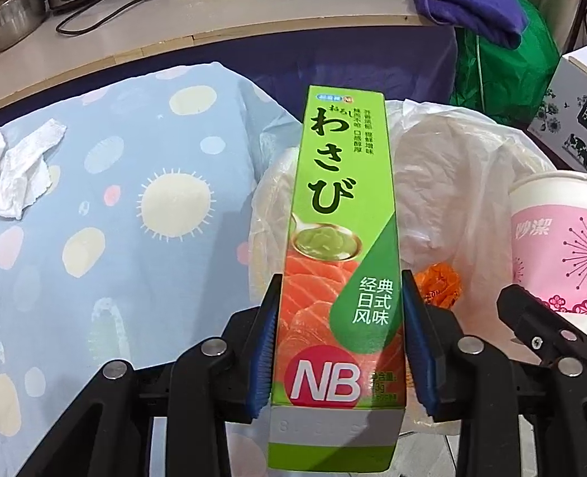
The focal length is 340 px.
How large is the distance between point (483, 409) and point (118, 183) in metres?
0.307

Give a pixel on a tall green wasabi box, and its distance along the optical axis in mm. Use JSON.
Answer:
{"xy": [342, 220], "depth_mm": 118}

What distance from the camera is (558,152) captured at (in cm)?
57.3

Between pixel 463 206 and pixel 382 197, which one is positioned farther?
pixel 463 206

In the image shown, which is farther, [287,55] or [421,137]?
[287,55]

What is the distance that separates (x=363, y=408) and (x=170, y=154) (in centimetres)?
27.4

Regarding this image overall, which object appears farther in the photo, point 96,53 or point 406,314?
point 96,53

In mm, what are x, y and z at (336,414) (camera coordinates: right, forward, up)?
(11, 89, -51)

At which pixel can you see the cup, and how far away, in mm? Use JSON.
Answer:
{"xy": [571, 254], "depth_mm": 119}

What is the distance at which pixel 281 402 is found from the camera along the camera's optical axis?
9.0cm

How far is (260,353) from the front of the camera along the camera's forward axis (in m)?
0.085

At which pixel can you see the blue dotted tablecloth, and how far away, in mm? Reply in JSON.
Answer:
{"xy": [116, 248], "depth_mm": 248}

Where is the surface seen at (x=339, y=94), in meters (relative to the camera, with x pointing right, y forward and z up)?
(0.021, 0.156, 0.070)

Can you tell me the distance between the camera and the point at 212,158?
0.293 meters

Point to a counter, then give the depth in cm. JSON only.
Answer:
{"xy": [228, 19], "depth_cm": 37.6}

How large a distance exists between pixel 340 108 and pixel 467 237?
9.78 inches

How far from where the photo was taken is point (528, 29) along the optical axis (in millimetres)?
495

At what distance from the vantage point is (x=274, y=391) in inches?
3.59

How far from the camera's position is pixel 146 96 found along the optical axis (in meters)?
0.345

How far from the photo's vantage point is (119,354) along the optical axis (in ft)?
0.680

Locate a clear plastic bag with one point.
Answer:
(457, 187)

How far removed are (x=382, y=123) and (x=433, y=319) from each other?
95 millimetres
